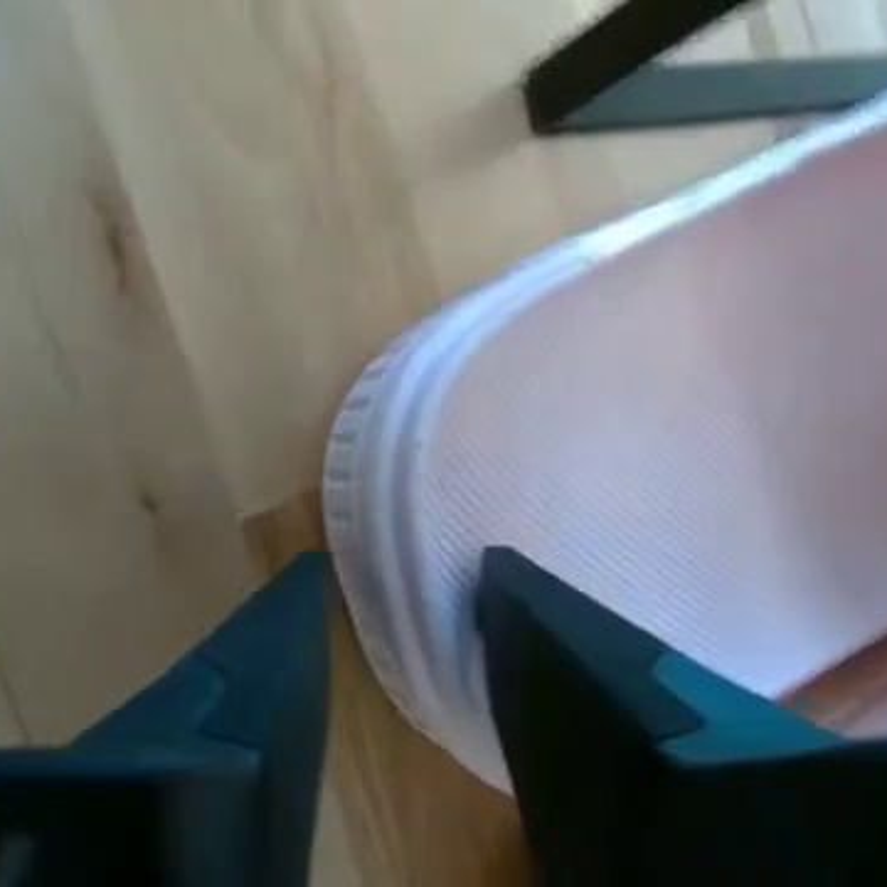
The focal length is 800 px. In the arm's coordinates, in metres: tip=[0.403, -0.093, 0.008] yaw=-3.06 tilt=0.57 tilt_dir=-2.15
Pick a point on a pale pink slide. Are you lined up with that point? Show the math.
Pale pink slide: pixel (718, 469)
Spot straight below the gripper: (414, 580)
Error right in the picture ≈ 0.056 m
Error up in the picture ≈ 0.017 m
Picture right, in the arm's axes = (cos(yaw), sin(yaw)) = (cos(-3.06), sin(-3.06)) = (-0.997, -0.082)
Picture up, in the arm's axes = (-sin(yaw), cos(yaw)) = (0.082, -0.997)
Move = error right · picture right + error up · picture up = 0.056 · (-0.997, -0.082) + 0.017 · (0.082, -0.997) = (-0.054, -0.022) m
New position = tip + move = (0.403, -0.093) + (-0.054, -0.022) = (0.349, -0.115) m
Distance to move = √((-0.054)² + (-0.022)²) = 0.058 m
Lined up (within 0.02 m)? 0.058 ≥ 0.02, so no
